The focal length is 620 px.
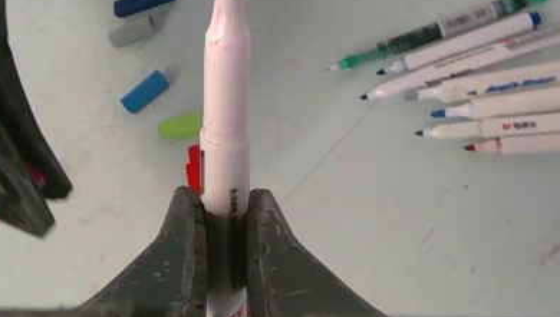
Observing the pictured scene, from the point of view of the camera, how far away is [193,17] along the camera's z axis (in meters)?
0.389

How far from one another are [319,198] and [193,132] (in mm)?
83

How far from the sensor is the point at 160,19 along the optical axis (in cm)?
39.6

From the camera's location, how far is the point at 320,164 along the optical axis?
33.7 cm

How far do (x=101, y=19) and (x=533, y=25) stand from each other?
0.267 metres

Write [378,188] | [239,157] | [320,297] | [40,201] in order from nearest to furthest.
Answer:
1. [320,297]
2. [239,157]
3. [40,201]
4. [378,188]

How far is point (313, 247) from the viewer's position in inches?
12.74

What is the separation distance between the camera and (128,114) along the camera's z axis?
37.8 centimetres

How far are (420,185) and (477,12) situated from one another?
100 millimetres

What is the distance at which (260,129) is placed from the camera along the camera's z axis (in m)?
0.353

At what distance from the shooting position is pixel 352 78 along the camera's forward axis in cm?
34.9

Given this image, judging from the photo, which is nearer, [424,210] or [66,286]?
[424,210]

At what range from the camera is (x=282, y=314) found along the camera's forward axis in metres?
0.078

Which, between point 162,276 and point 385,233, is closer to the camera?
point 162,276

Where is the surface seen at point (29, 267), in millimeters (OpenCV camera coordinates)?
(-149, 65, 359)

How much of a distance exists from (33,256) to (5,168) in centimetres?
14.5

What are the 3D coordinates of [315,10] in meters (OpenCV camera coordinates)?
(0.020, -0.089, 0.370)

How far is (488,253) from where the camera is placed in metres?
0.302

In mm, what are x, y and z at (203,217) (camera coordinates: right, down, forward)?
(-15, 11, 122)

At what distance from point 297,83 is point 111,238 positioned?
140mm

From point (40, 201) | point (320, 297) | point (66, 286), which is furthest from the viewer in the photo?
point (66, 286)

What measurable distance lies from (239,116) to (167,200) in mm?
247
